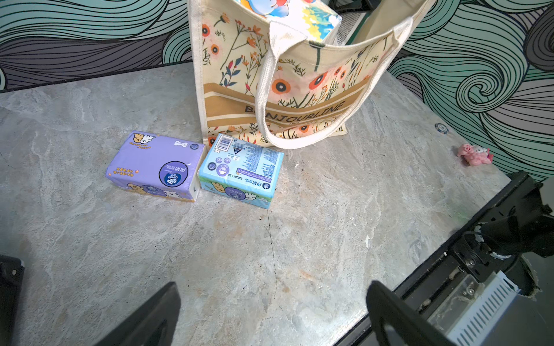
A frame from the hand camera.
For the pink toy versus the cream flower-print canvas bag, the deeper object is the pink toy.
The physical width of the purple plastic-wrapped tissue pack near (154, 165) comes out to 14.1 cm.
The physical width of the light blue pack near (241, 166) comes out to 13.5 cm.
